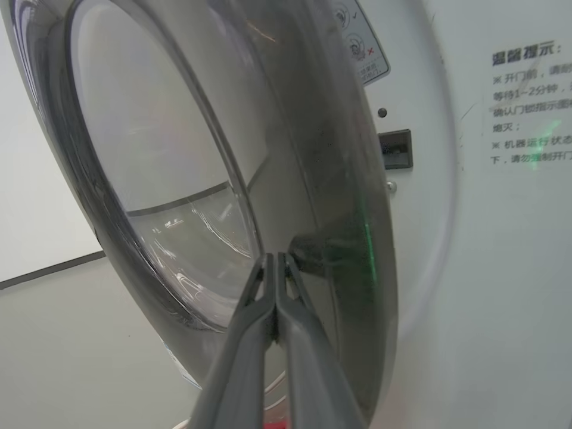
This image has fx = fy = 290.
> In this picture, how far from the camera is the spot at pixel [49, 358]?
86.0 centimeters.
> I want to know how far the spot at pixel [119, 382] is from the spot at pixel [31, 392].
31.0 centimeters.
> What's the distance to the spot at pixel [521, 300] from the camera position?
17.0 centimeters.
